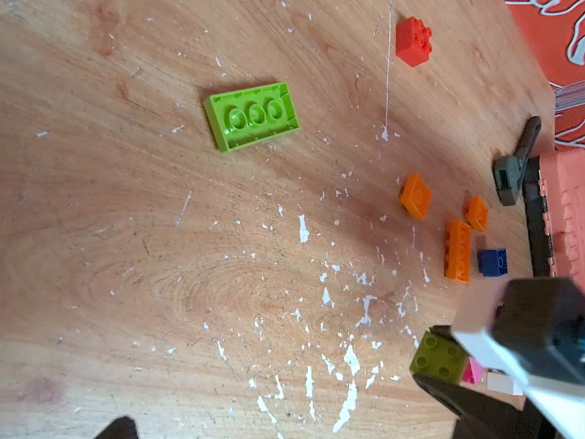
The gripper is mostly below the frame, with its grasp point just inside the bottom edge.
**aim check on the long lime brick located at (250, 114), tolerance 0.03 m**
No

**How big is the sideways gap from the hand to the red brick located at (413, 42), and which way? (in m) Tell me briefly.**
Probably 0.12 m right.

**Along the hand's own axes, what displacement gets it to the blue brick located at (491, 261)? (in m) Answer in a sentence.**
Shift 0.25 m right, 0.15 m down and 0.33 m forward.

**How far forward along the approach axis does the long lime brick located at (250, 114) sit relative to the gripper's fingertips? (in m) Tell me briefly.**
0.17 m ahead.

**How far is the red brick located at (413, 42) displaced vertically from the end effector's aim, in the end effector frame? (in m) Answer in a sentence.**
Moving 0.08 m up aligns it.

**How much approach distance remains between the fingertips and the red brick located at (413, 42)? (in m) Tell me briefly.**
0.33 m forward.

